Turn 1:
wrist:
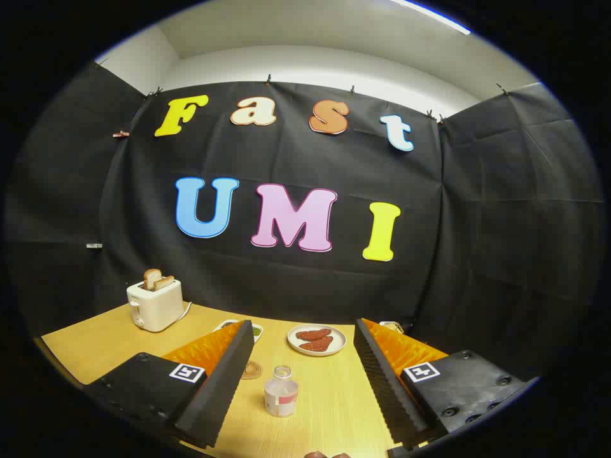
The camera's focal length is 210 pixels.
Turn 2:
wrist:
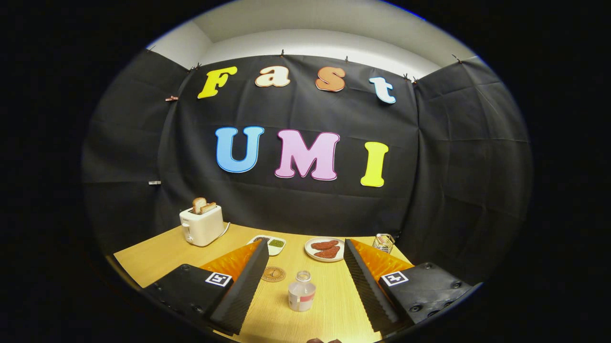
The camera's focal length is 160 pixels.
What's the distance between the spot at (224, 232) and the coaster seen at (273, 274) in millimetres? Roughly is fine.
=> 412 millimeters
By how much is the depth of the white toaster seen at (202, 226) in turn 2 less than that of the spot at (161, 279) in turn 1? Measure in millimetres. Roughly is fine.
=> 96 millimeters
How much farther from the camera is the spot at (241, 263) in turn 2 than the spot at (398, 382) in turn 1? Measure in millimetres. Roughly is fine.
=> 32 millimeters
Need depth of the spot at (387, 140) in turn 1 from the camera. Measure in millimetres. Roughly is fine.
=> 924 millimeters
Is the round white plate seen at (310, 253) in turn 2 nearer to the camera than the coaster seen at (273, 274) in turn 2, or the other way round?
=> The coaster
